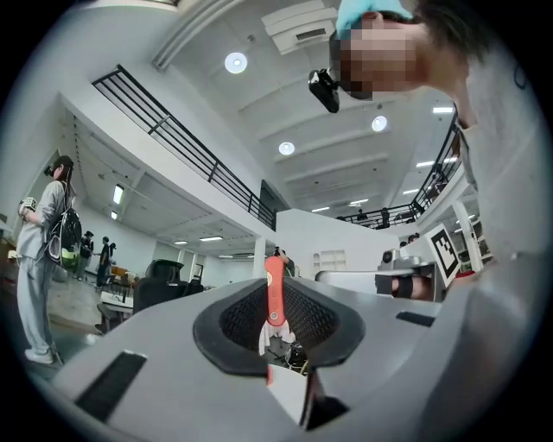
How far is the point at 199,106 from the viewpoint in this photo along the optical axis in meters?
2.410

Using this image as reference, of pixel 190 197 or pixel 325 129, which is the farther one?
pixel 325 129

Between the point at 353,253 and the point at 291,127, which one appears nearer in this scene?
the point at 353,253

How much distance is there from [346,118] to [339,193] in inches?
162.80

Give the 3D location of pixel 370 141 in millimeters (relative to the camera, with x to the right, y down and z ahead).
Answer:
(3898, -3135, 4196)

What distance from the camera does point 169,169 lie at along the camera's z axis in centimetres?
168.9

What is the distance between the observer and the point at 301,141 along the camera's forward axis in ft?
15.104

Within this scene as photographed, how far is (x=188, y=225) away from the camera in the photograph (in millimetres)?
3644

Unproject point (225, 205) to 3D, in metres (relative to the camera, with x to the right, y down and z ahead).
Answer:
(-1.097, -0.264, 2.751)

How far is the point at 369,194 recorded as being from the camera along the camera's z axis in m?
6.668

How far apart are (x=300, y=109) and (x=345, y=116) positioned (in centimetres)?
164.6

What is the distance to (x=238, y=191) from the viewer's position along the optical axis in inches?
138.22

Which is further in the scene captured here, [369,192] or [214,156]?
[369,192]

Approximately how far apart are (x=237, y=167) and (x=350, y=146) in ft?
14.996

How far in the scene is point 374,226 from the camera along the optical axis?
482.1cm

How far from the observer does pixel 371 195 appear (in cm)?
666.6

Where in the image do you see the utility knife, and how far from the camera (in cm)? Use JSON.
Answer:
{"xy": [274, 298], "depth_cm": 9.7}

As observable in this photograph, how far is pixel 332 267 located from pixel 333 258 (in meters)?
0.249
